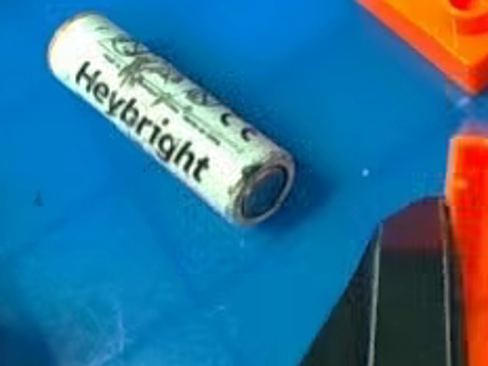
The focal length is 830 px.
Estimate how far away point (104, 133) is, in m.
0.15
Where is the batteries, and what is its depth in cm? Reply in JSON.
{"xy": [167, 116], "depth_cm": 13.2}
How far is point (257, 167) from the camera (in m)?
0.13
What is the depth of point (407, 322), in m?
0.07
